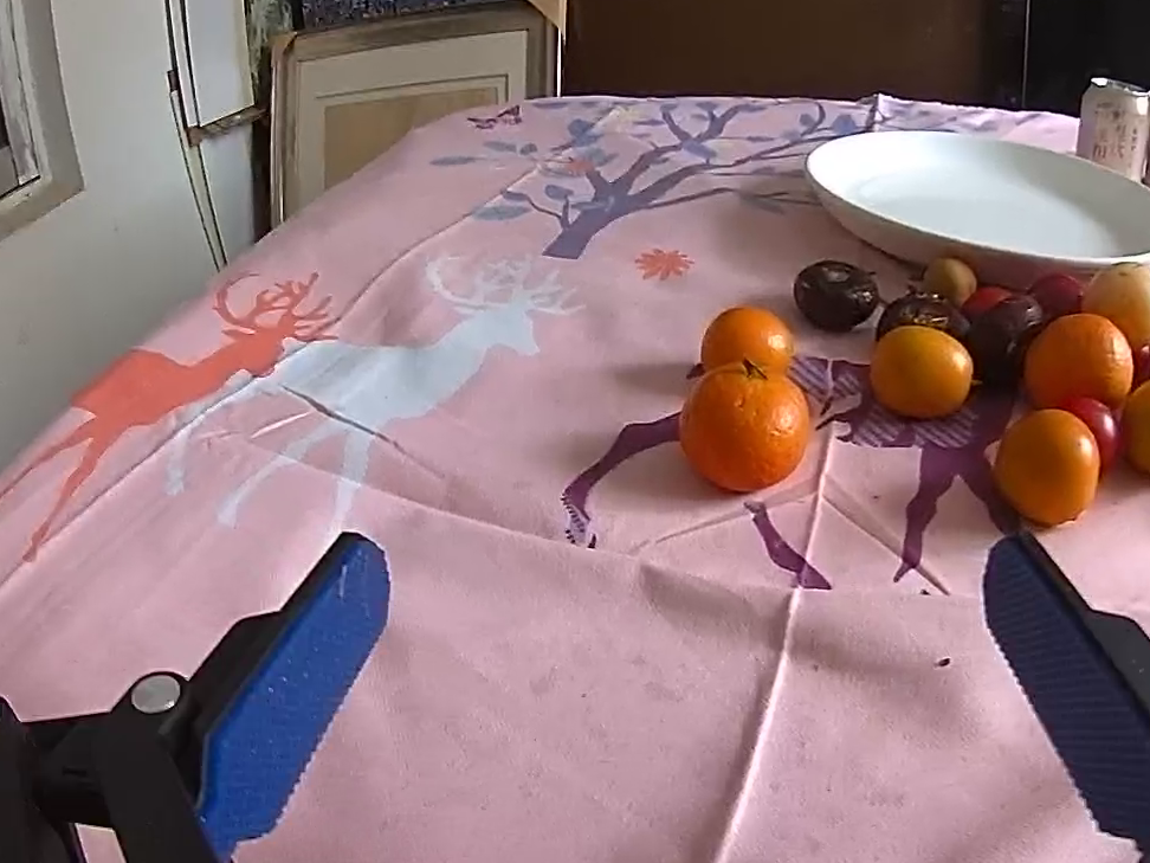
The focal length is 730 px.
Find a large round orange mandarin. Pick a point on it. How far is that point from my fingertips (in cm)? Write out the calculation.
Where the fingertips would meet: at (683, 528), depth ≈ 13.1 cm
Large round orange mandarin: at (743, 420), depth ≈ 23.4 cm
Forward = object depth − fingertip depth = 23.4 − 13.1 = 10.3 cm
Right of the fingertips ≈ 1.9 cm
Down from the fingertips ≈ -0.8 cm
Total distance = √(forward² + right² + down²) = √(10.3² + 1.9² + (-0.8)²) = 10.5 cm
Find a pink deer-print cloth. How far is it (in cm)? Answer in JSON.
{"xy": [684, 790], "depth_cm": 15.0}
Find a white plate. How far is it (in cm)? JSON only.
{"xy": [1020, 212], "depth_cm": 46.9}
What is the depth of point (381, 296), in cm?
37.2
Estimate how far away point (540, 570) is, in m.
0.215
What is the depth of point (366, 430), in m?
0.272
